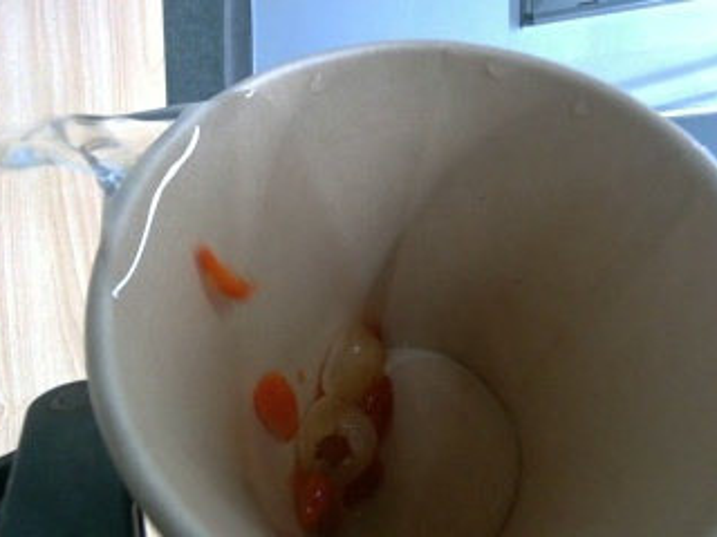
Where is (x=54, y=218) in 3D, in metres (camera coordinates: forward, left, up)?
(0.361, 0.229, 0.038)

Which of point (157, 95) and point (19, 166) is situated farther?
point (157, 95)

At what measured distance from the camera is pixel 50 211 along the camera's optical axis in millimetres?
358

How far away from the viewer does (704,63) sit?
1.20 metres

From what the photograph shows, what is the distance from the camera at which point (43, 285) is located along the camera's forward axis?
1.158ft

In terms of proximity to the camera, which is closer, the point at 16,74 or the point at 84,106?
the point at 16,74

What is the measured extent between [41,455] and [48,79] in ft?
1.28

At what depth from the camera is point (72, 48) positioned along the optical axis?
374 millimetres

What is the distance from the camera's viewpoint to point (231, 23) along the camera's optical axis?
1.54 m

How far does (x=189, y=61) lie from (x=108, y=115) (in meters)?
1.10

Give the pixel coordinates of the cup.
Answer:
(438, 303)

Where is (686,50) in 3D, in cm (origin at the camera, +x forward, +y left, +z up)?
(112.7, -75.8, 50.5)

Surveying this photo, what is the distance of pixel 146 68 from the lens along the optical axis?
447mm

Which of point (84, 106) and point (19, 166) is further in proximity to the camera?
point (84, 106)

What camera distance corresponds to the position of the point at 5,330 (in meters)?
0.33

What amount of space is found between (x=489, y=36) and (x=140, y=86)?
1013 millimetres

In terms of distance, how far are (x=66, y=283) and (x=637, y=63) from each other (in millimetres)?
1330

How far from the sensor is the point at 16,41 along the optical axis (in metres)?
0.33
